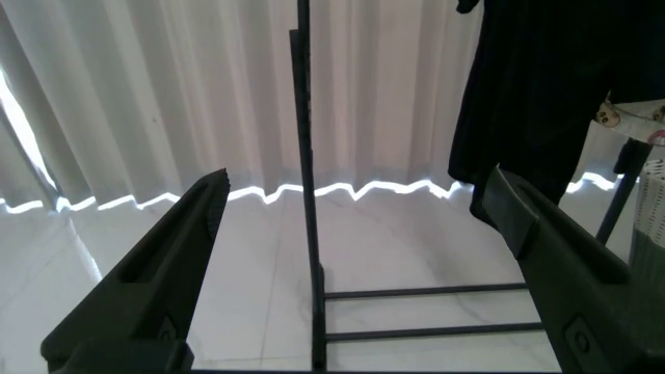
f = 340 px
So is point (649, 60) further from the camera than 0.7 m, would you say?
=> No
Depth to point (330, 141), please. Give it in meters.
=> 1.348 m
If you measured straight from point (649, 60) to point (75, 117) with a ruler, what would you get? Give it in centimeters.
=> 155.7 cm
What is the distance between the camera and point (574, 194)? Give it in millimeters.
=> 1404 mm
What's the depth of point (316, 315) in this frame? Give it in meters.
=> 0.914 m
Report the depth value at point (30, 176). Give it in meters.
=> 1.331 m
